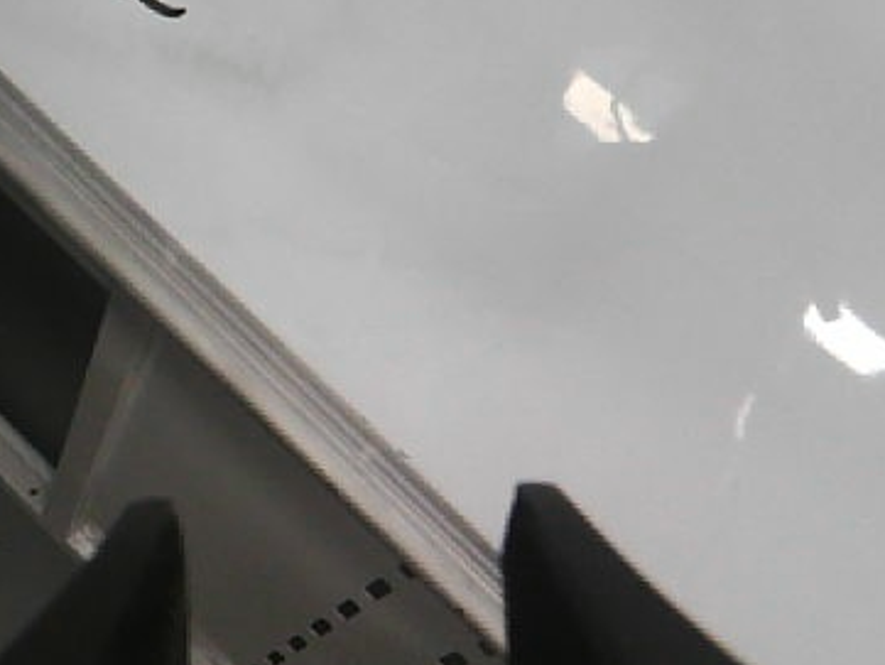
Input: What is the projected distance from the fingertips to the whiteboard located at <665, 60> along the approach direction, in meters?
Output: 0.174 meters
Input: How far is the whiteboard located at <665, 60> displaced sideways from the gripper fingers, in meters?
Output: 0.073 meters right
